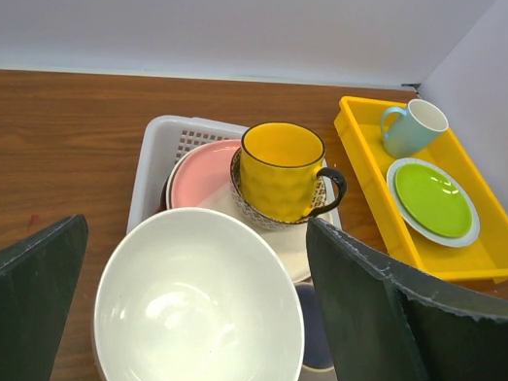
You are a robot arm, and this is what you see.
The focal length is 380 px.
If the blue mug at (x=420, y=122) tows the yellow mug at (x=282, y=169) behind it, which way is the pair heading in the image, right or left?
right
To get the blue mug at (x=420, y=122) centred in the shot as soon as possible, should the camera turn right or left?
right
If the rule is 'grab the yellow mug at (x=282, y=169) unless it is closer to the camera than the blue mug at (x=420, y=122)', should the yellow mug at (x=282, y=169) be grabbed?
no
